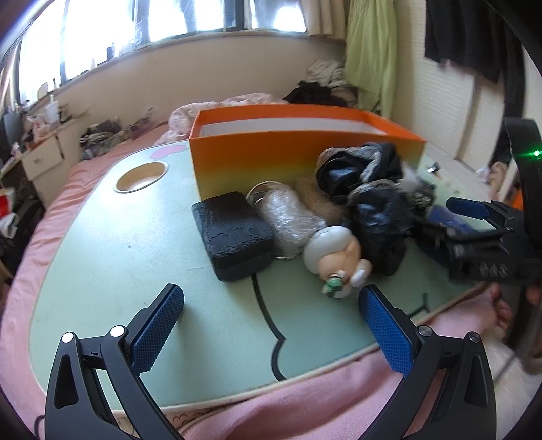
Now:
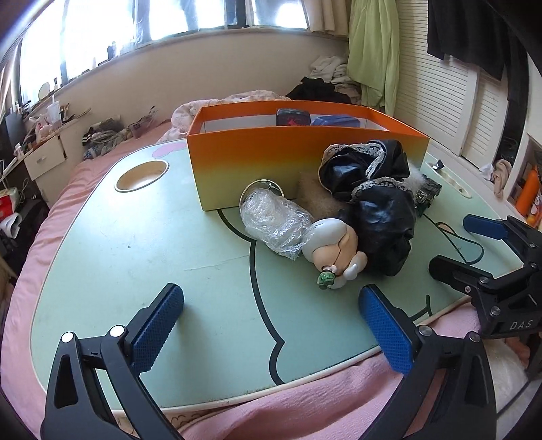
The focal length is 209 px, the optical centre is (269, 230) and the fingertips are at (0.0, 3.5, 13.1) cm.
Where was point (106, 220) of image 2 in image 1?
[106, 221]
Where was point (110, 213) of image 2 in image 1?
[109, 213]
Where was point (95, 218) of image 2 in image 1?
[93, 218]
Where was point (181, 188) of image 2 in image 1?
[181, 189]
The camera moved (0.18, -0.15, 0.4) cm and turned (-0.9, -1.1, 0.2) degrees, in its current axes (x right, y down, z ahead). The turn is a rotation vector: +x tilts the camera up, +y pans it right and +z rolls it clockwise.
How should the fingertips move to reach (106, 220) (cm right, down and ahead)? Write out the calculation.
Same point in image 1: (106, 221)
Lens distortion: too large to triangulate
Estimated depth: about 16.5 cm
Right of the camera: about -16.7 cm
Down from the camera: about -1.0 cm
Offset = (right, down, depth) - fingertips = (-16.7, -1.0, 16.5) - (0.0, 3.5, 13.1) = (-16.7, -4.5, 3.4) cm
Between the fingers? no
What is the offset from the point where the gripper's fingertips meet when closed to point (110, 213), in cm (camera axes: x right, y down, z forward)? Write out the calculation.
Same point in image 1: (109, 213)
Lens distortion: too large to triangulate
Estimated depth: about 17.4 cm
Right of the camera: about -17.0 cm
Down from the camera: about -1.9 cm
Offset = (right, down, depth) - fingertips = (-17.0, -1.9, 17.4) - (0.0, 3.5, 13.1) = (-17.0, -5.4, 4.3) cm
Between the fingers? no
